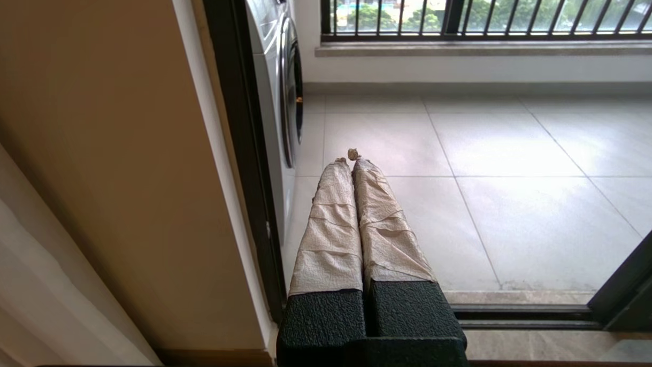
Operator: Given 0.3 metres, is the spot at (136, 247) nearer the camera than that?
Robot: no
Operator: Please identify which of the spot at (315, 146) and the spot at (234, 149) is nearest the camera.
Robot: the spot at (234, 149)
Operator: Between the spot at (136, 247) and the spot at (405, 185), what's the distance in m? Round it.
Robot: 1.1 metres
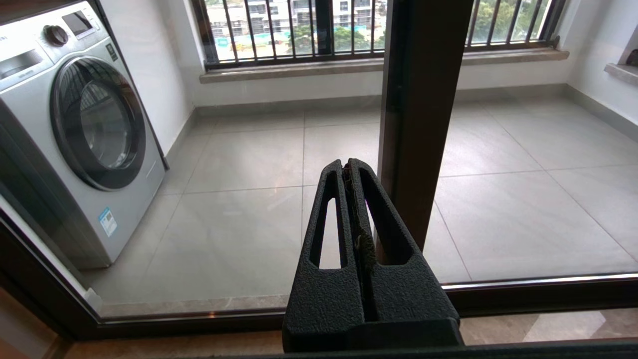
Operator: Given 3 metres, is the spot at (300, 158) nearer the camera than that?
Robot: yes
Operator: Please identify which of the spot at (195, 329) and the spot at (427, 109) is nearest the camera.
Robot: the spot at (427, 109)
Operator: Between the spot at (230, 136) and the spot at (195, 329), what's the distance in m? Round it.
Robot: 1.1 metres
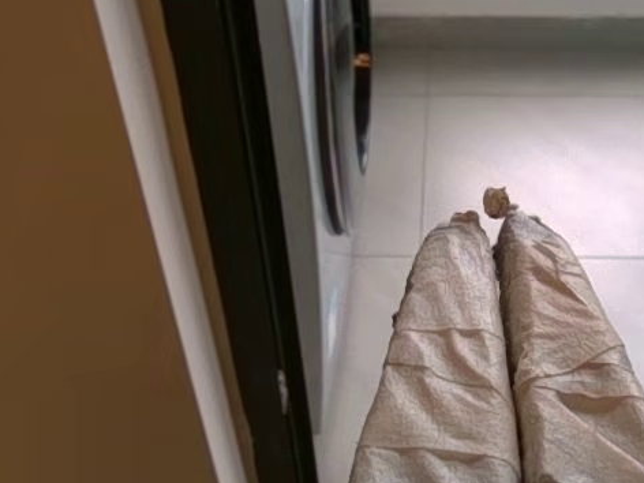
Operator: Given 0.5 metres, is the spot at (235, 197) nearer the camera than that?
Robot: no
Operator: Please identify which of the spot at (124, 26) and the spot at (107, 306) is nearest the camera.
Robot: the spot at (124, 26)
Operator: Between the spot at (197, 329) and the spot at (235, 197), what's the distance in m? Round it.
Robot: 0.1 metres
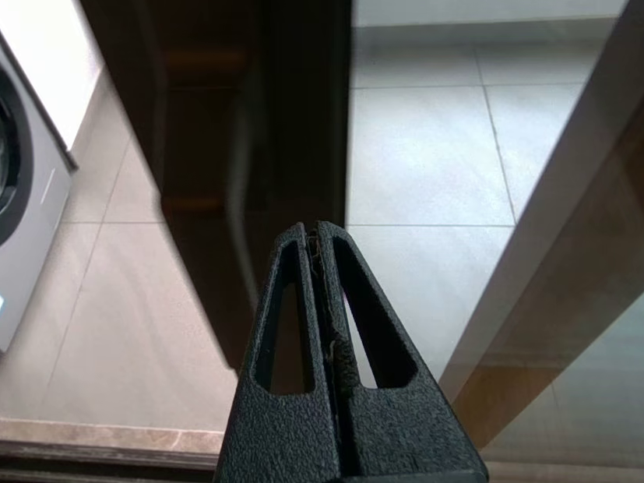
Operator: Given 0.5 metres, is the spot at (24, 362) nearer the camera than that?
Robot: no
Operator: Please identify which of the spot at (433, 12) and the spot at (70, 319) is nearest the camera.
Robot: the spot at (70, 319)
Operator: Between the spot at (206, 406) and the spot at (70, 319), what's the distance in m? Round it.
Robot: 0.4 metres
